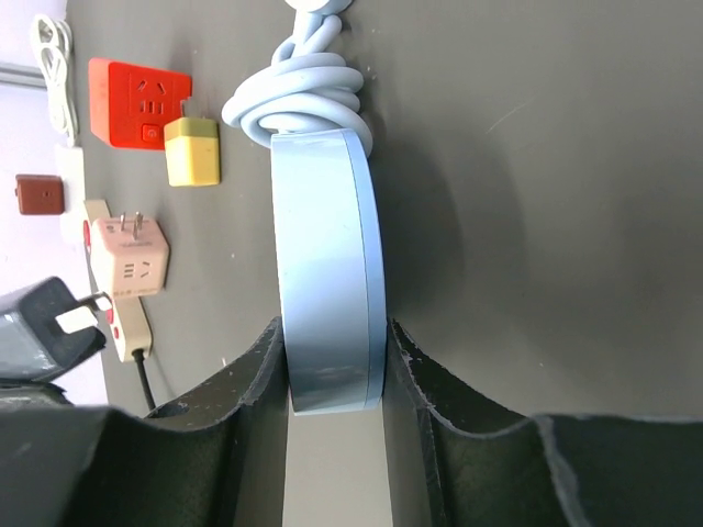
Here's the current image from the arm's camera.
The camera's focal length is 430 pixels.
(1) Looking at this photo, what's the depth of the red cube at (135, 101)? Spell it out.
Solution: thirty-one centimetres
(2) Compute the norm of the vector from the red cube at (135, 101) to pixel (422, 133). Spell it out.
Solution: twenty-five centimetres
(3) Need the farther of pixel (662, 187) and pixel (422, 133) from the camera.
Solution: pixel (422, 133)
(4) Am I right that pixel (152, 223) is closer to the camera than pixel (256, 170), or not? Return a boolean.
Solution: false
